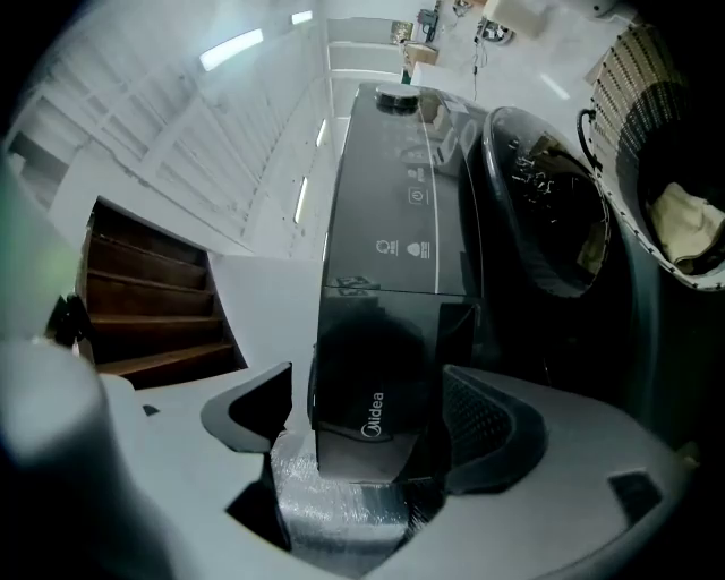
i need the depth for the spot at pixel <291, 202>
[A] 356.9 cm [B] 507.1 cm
[A] 356.9 cm
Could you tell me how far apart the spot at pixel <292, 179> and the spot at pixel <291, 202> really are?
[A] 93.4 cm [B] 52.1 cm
[B] 52.1 cm
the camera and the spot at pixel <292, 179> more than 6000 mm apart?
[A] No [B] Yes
[A] No
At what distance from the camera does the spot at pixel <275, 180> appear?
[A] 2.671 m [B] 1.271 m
[A] 2.671 m
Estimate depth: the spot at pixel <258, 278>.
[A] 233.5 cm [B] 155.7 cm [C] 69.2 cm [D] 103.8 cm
[B] 155.7 cm
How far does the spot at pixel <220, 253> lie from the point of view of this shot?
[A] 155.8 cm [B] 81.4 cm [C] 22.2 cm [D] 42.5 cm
[A] 155.8 cm
